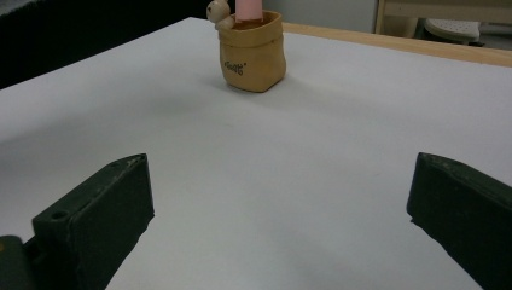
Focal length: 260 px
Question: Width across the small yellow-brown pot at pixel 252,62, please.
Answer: 7.5 cm

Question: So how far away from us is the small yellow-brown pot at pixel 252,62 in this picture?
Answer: 29.8 cm

